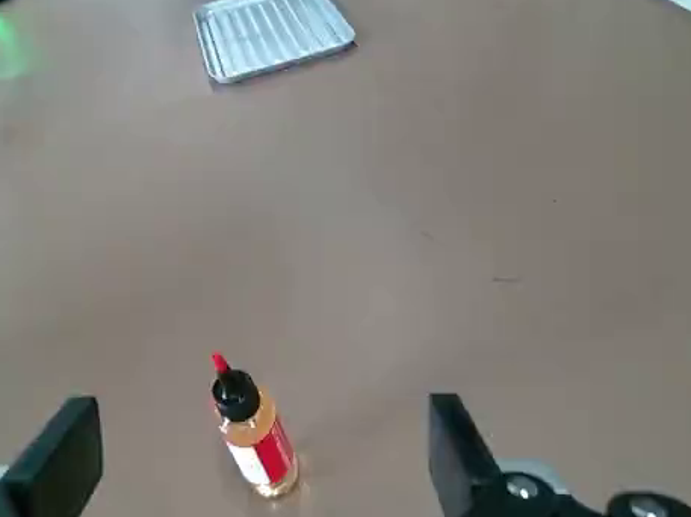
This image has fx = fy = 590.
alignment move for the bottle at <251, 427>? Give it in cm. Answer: You'd go 1.8 centimetres to the left and 8.4 centimetres down.
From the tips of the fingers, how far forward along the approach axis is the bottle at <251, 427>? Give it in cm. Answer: 14.0 centimetres in the pointing direction.
